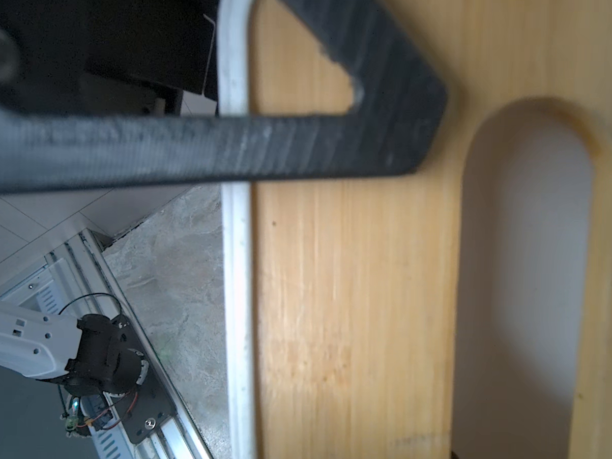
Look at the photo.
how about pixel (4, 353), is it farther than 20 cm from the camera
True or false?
True.

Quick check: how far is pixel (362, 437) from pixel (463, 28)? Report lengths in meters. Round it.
Approx. 0.08 m.

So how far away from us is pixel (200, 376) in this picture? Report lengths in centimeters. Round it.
Approx. 55 cm.

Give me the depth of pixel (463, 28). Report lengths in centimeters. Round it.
Approx. 7 cm.

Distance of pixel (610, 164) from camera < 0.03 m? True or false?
False.

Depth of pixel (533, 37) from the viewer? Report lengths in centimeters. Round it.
Approx. 7 cm.

